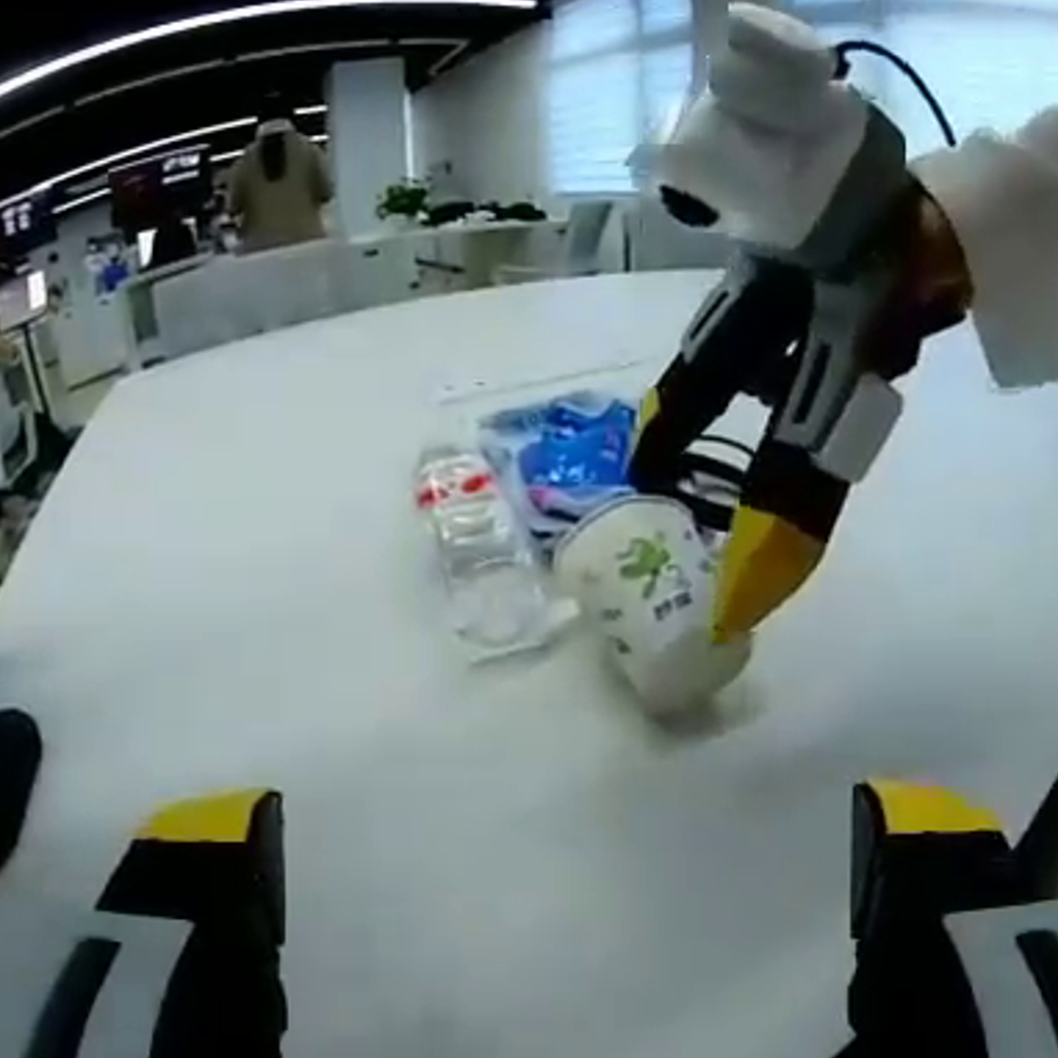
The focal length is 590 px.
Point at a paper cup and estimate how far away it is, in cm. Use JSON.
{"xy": [649, 607], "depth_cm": 23.4}
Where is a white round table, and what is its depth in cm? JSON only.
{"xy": [358, 793], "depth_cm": 21.3}
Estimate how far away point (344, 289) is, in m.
1.077
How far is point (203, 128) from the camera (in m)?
3.750
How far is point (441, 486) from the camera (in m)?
0.313
